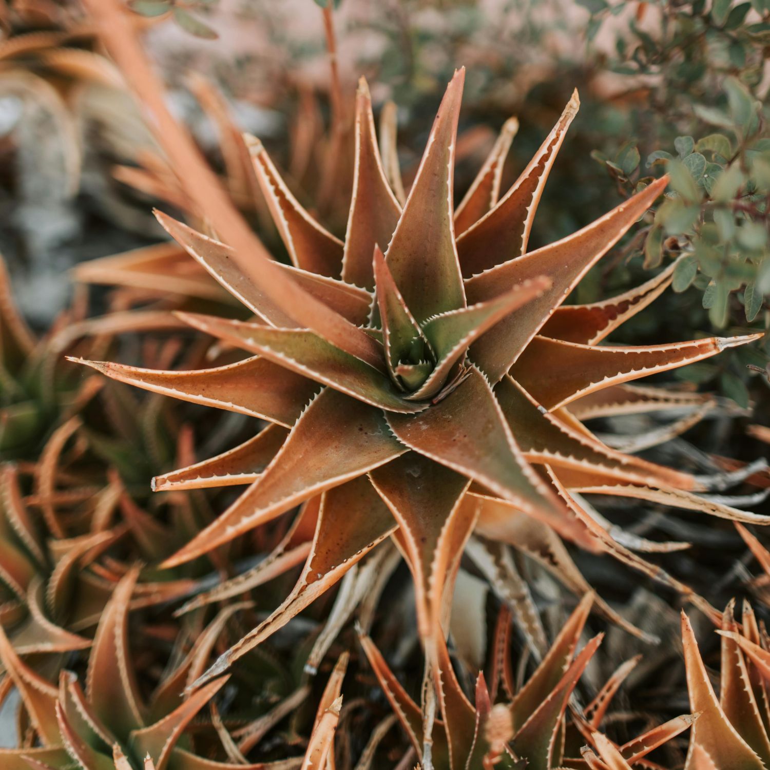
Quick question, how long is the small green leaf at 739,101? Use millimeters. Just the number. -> 25
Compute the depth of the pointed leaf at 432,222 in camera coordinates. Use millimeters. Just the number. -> 474
